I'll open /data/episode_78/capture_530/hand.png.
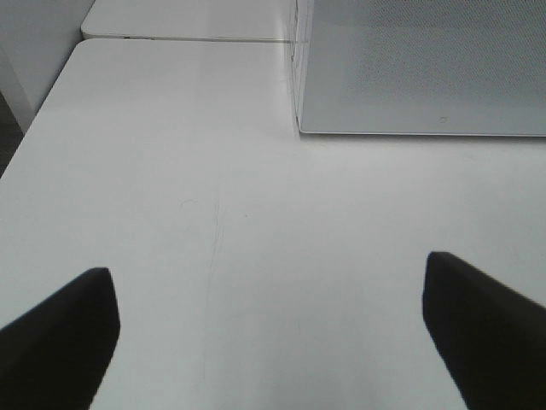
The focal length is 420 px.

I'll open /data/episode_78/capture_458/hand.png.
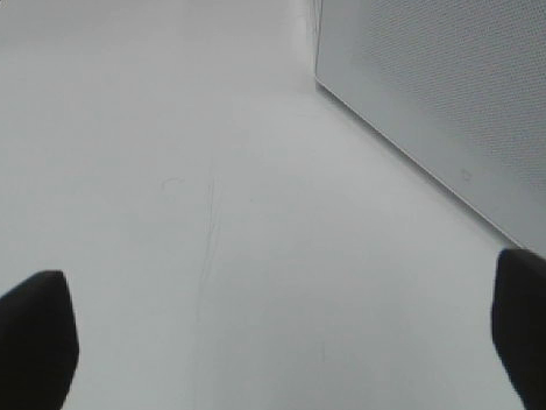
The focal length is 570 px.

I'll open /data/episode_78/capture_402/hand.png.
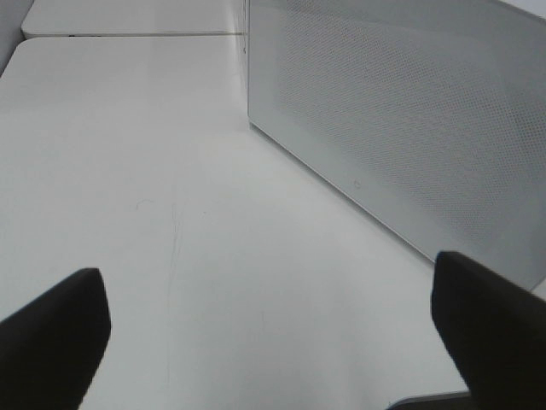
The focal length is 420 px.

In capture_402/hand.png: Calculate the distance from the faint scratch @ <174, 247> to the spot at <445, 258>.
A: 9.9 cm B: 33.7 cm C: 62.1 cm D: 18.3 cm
B
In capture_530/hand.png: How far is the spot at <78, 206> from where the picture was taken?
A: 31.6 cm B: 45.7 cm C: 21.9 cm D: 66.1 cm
B
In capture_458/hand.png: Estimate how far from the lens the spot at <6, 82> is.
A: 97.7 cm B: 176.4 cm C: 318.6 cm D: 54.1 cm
D
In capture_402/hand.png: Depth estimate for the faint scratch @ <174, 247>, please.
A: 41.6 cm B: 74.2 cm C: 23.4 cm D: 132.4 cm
A
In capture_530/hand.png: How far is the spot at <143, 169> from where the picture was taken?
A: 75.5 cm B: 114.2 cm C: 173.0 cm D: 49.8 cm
D
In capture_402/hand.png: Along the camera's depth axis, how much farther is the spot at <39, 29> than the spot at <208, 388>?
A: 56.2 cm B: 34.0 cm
B
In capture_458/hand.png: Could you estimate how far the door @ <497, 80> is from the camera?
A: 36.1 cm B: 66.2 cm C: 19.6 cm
A
